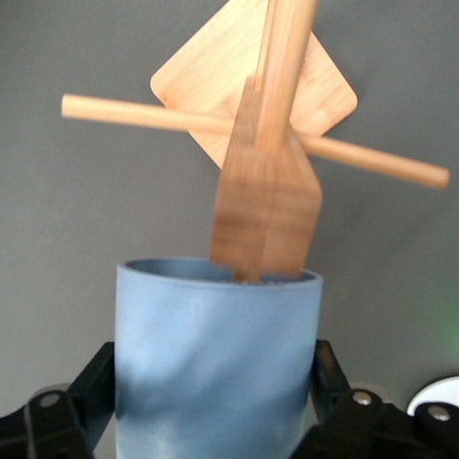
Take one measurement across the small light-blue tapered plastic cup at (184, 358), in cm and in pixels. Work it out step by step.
Physical span ≈ 6.6 cm
Opposite edges: (115, 358), (312, 358)
Apparent span = 312 − 115 = 197 px
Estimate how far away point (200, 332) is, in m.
0.105
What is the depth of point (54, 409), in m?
0.105
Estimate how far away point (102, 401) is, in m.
0.131
